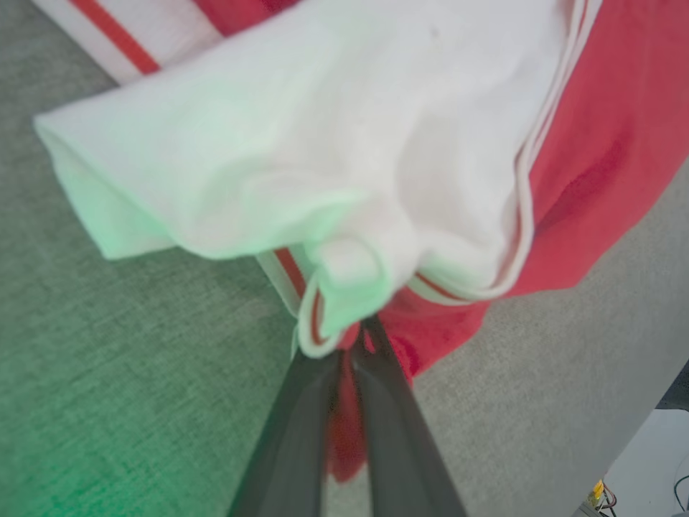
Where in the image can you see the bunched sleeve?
(321,164)

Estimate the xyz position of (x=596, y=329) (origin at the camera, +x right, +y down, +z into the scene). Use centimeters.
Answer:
(10.6, 3.0, 14.6)

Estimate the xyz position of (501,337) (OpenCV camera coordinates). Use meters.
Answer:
(0.054, 0.027, 0.121)

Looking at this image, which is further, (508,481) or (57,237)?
(508,481)

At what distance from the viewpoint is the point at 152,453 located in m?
0.076

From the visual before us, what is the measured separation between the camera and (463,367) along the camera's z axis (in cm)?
11.5

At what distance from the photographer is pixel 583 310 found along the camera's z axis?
0.140 m

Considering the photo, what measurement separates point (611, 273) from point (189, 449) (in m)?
0.171

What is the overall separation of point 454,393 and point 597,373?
0.086 m

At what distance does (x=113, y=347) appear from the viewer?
2.81 inches

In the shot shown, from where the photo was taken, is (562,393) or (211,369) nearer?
(211,369)

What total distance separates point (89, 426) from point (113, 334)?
1.9 cm

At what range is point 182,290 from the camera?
75mm

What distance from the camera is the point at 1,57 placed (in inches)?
2.35

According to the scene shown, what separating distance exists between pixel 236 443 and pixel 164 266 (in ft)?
0.147

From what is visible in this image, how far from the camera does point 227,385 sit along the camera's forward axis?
81 millimetres

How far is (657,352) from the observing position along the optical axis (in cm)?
18.0
